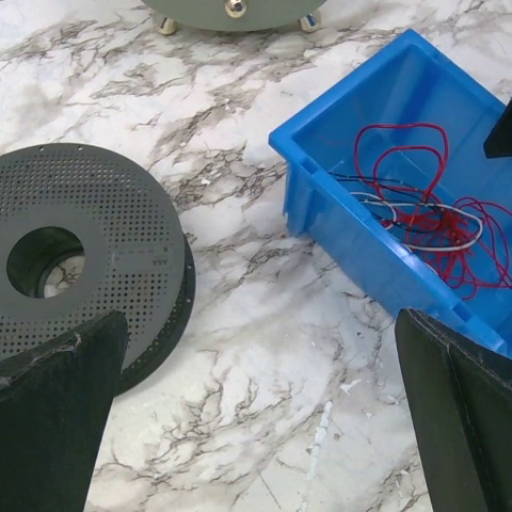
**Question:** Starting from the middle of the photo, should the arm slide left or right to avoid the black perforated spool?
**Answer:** Right

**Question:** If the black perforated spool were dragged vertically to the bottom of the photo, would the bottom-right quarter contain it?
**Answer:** No

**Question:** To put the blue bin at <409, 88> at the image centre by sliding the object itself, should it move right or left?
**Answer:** Left

